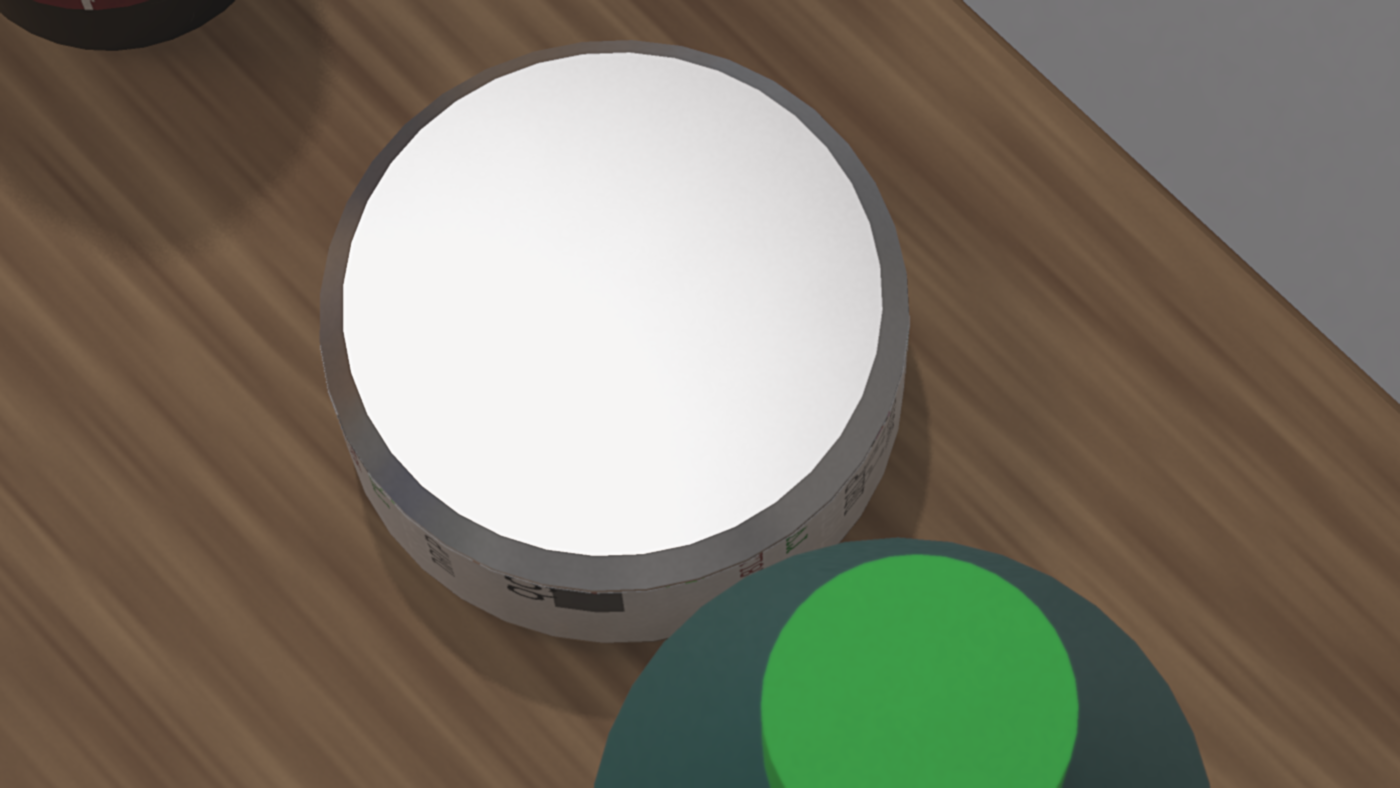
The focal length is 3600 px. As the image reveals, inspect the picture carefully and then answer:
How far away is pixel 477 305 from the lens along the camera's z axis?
0.515 meters

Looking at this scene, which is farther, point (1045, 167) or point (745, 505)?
point (1045, 167)

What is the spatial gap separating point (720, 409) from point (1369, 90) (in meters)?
0.970

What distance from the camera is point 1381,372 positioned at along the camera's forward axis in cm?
139.3

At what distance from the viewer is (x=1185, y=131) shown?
1.429 m

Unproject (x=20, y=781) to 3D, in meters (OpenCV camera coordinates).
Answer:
(-0.100, 0.057, 0.529)

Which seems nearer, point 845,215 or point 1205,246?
point 845,215

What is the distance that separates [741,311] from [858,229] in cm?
2.1

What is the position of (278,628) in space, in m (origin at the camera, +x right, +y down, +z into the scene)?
(-0.063, 0.035, 0.536)

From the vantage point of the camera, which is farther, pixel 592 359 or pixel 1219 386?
pixel 1219 386

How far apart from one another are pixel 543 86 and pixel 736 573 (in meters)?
0.078

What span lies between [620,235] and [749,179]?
0.067 ft

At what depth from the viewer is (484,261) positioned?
1.696 feet

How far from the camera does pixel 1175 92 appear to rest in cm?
143.5

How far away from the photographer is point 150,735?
20.88 inches

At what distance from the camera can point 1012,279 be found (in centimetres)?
55.2

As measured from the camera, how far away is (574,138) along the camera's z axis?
52.3 cm
